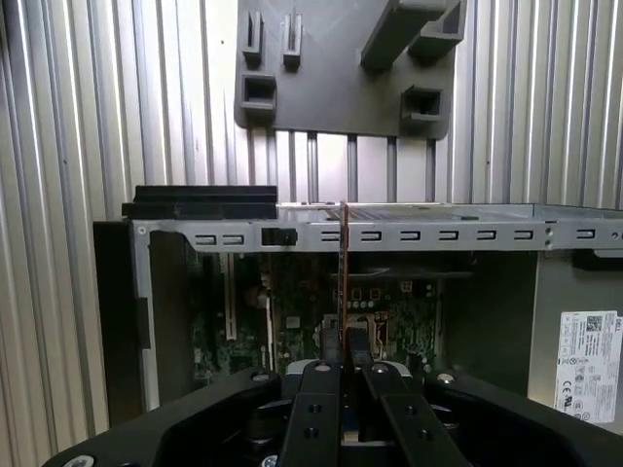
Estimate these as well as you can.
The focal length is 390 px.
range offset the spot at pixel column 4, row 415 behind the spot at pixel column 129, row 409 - 0.174 meters
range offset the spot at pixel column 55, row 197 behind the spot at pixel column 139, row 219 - 0.150 meters
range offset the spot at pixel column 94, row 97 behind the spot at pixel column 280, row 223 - 0.144 meters
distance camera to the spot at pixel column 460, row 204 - 0.381 meters
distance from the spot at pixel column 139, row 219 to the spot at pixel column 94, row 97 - 0.212 meters
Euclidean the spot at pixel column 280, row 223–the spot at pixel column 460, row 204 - 0.238 meters
